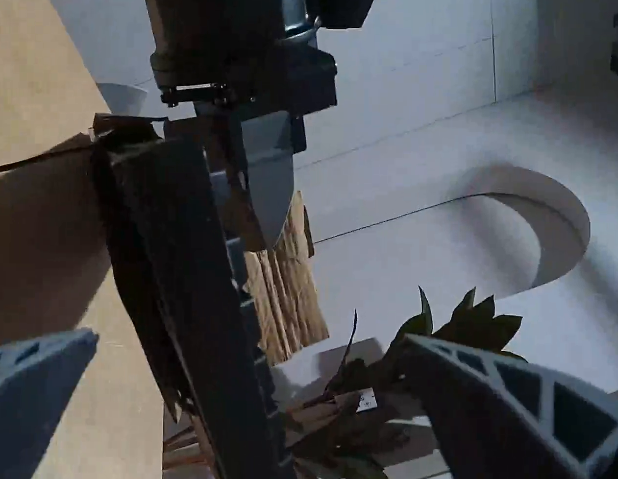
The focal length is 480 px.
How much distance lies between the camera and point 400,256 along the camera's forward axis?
2428 millimetres

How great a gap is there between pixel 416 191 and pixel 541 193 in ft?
1.983

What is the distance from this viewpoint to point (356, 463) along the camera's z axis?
154.1cm

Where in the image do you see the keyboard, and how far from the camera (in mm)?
(205,331), 181 mm

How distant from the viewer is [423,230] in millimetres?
2521

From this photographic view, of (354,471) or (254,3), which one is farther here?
(354,471)

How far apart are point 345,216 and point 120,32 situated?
1461 mm

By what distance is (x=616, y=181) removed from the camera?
7.168 feet

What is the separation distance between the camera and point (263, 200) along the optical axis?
0.239m

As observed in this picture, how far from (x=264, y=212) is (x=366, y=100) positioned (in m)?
2.433

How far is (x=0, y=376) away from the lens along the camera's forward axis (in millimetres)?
80

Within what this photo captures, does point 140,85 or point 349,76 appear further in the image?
point 349,76

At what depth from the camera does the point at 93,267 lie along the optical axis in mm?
541

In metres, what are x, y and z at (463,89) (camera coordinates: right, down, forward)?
(0.860, -0.811, 2.613)

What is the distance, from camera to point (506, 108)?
8.970 ft

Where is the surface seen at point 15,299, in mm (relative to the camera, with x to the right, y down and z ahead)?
(-250, 55, 379)

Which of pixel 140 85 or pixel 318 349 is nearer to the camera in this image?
pixel 318 349

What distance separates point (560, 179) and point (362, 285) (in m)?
1.057
